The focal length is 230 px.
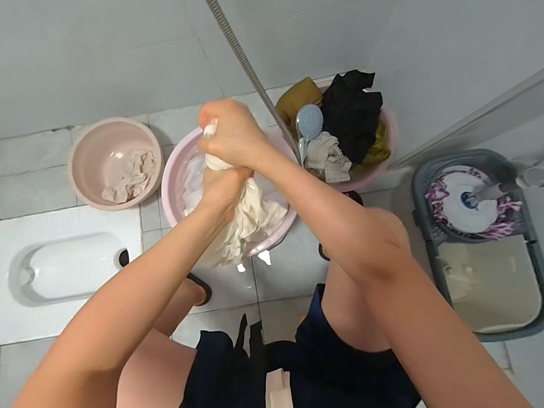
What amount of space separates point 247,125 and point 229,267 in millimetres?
613

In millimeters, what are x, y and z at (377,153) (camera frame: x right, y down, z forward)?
(298, -142, 654)

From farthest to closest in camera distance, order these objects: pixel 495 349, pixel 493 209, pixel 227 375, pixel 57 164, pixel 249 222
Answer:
1. pixel 57 164
2. pixel 495 349
3. pixel 493 209
4. pixel 227 375
5. pixel 249 222

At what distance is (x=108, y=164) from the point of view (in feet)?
2.724

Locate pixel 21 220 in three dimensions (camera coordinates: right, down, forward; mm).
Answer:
(-948, 63, 880)

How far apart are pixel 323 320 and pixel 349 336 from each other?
0.064 m

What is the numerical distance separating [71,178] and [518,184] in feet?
3.930

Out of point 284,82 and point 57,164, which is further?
point 57,164

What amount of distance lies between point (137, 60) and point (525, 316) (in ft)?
5.049

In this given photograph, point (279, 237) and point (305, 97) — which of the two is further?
point (305, 97)

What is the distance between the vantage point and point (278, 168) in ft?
0.912

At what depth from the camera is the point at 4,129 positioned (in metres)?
0.947

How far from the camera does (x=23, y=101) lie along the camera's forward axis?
0.953m

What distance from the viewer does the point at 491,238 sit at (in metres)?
0.579

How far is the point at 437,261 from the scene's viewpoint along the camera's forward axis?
0.553 m

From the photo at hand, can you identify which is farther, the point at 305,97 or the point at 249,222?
the point at 305,97

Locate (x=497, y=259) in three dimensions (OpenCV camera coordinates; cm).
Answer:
(63.1, 15.7, 65.1)

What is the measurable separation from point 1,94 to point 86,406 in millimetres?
1286

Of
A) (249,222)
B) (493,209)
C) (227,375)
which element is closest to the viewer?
(249,222)

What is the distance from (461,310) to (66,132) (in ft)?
5.228

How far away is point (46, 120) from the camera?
103.2cm

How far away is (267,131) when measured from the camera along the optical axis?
531 mm

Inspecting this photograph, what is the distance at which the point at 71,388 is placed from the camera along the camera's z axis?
193 mm
